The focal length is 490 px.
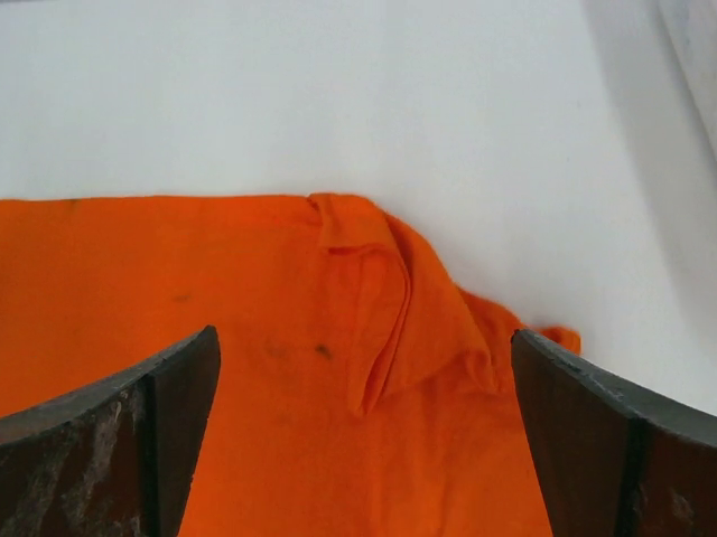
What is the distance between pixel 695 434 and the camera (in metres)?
0.070

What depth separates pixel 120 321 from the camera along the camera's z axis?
1.176 feet

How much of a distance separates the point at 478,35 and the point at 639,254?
0.708ft

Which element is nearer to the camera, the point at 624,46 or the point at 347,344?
the point at 347,344

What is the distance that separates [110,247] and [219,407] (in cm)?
15.5

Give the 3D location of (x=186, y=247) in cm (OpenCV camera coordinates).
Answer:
(-12.9, -1.6, 36.9)

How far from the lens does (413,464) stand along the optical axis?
11.80 inches

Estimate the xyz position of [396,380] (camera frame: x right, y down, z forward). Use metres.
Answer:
(0.025, 0.073, 0.315)

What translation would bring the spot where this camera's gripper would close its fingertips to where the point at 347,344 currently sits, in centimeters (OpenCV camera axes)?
(-0.9, 3.0, 18.0)

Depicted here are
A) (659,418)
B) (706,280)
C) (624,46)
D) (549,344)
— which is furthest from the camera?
(624,46)

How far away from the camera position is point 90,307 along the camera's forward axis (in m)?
0.366

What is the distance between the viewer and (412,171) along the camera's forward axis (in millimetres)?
362

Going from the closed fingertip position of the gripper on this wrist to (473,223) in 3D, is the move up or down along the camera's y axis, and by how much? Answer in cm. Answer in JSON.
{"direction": "up", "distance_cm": 5.4}

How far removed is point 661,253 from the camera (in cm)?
31.7

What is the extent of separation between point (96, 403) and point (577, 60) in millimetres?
403

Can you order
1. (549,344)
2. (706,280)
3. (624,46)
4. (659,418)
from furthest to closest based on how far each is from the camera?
(624,46), (706,280), (549,344), (659,418)

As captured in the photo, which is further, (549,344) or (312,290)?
(312,290)

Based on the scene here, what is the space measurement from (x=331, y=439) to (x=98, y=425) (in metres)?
0.245

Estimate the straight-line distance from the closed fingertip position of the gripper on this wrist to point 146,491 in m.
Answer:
0.071

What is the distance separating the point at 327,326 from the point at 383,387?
5.7cm

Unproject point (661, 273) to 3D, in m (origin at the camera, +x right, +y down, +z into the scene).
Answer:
(0.202, 0.003, 0.313)

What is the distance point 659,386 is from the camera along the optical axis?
29.2 cm

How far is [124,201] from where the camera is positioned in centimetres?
39.0

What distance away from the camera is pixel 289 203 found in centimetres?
36.8

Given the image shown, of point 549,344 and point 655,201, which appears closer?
point 549,344

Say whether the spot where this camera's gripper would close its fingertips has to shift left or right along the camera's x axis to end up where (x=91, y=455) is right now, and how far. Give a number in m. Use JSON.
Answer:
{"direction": "left", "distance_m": 0.047}

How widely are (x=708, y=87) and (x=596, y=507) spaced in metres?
0.335
